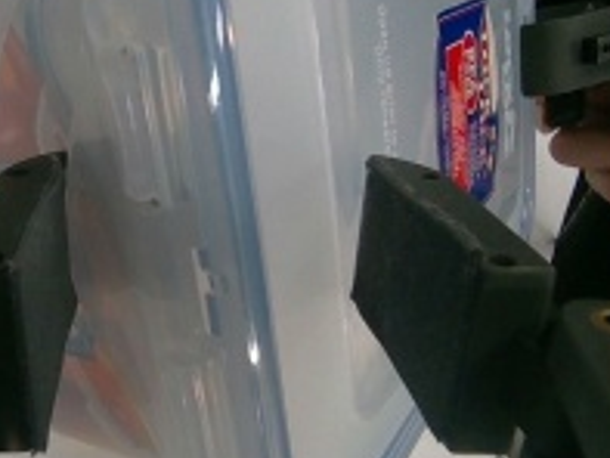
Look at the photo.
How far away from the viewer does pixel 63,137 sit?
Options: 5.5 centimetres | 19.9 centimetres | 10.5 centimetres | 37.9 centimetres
10.5 centimetres
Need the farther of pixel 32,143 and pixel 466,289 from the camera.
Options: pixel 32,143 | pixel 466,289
pixel 32,143
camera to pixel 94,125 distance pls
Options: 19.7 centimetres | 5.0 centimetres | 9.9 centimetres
9.9 centimetres
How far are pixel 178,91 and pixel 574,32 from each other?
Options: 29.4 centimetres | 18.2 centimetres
18.2 centimetres
